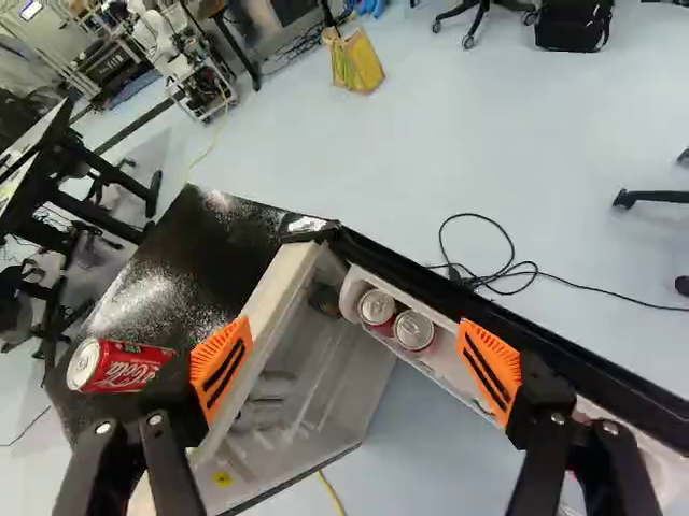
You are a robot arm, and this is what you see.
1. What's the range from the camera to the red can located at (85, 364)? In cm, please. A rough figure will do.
Approximately 27 centimeters
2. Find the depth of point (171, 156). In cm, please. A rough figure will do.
Approximately 253 centimeters
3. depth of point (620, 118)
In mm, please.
Approximately 1133 millimeters
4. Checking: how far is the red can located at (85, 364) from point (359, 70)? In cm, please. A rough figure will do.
Approximately 208 centimeters
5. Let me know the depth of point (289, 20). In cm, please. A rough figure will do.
Approximately 254 centimeters
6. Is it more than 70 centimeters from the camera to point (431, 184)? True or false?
True
